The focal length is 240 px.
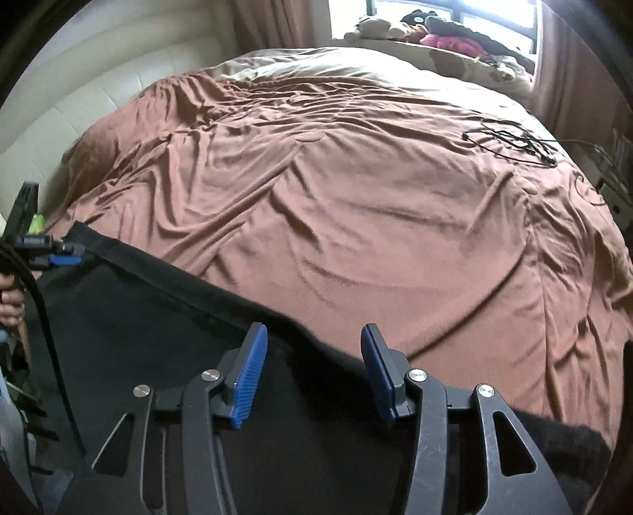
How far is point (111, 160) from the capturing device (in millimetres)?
486

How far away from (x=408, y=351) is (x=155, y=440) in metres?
0.184

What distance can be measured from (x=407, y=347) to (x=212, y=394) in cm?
16.3

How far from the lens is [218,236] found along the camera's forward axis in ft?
0.923

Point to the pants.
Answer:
[158, 317]

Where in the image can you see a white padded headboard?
(99, 79)

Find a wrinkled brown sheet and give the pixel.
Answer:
(356, 197)

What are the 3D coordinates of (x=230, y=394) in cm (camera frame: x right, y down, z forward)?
(-2.6, 3.8, 6.8)

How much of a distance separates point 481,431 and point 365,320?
16.0cm

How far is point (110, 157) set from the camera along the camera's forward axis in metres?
0.484

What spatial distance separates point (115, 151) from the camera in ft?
1.605

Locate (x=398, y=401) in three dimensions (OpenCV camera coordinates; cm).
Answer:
(2.6, 4.0, 6.7)

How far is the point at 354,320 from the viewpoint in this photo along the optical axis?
20.8 centimetres

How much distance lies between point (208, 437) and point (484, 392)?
0.270 ft

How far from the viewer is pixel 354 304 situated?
217 millimetres

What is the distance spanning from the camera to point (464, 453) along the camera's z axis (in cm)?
5.1

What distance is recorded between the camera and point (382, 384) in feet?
0.249

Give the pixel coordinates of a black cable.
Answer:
(514, 143)
